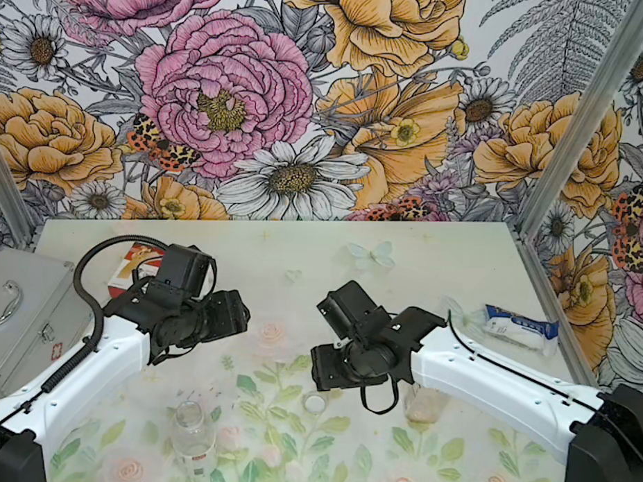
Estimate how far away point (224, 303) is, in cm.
77.1
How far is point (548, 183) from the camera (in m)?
1.158
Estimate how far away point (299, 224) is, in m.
1.283
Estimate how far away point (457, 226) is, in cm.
127.0
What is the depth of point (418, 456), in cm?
89.5
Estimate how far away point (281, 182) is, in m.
1.181
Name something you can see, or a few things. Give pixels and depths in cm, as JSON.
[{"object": "blue white bandage packet", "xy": [496, 320], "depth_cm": 104.1}]
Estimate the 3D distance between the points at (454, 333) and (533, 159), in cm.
74.2
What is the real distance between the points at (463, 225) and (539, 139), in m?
0.257
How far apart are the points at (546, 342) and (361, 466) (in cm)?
45.0
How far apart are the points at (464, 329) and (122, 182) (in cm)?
79.7
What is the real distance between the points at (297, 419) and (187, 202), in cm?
56.9
